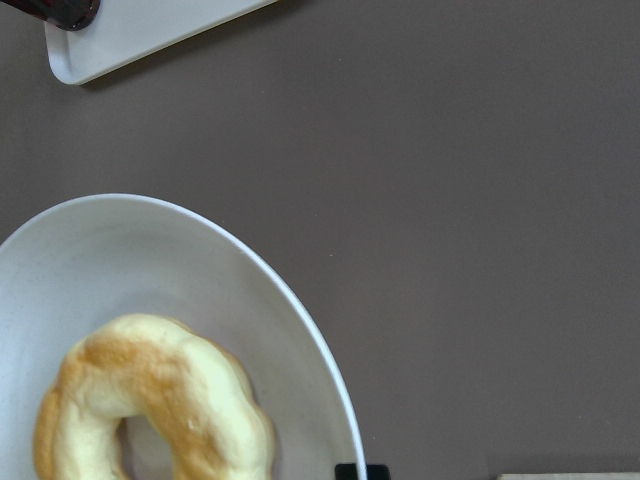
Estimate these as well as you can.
The point at column 65, row 245 vs the point at column 192, row 372: is the first one farther from the camera? Return JSON.
Answer:
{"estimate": true}
Work out how far the point at column 331, row 457 is from the camera's viewpoint. I need it in cm. Return JSON.
Answer:
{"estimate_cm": 15.7}
Relative to the camera, is the point at column 66, row 176 farther off than the point at column 66, row 277? Return JSON.
Answer:
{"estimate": true}
How far is the point at column 121, row 132 from where the picture was taken? I need it in cm. Return JSON.
Answer:
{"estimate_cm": 43.6}
The point at column 346, row 373: more than 60cm from the lens or not? Return JSON.
Answer:
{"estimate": false}
